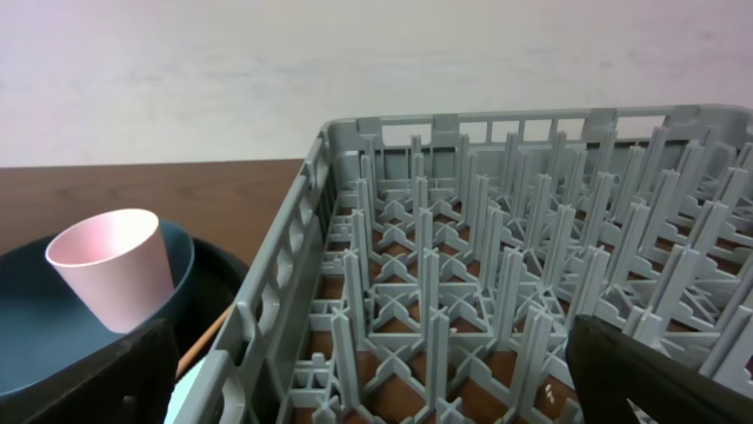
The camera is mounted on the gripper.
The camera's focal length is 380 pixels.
Toward which side of the frame must the pink cup be moved to get to the grey rack near (466, 234)? Say left or right.
right
Which is it for the pink cup to reach the grey rack near (466, 234): farther from the camera, or closer to it?
farther
